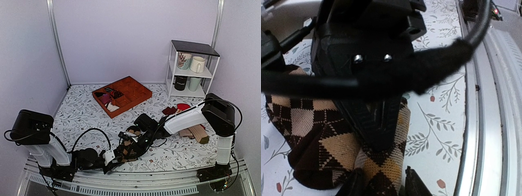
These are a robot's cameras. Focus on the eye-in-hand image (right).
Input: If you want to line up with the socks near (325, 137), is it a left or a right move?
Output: Left
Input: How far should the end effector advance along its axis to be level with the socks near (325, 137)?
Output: 2.5 cm
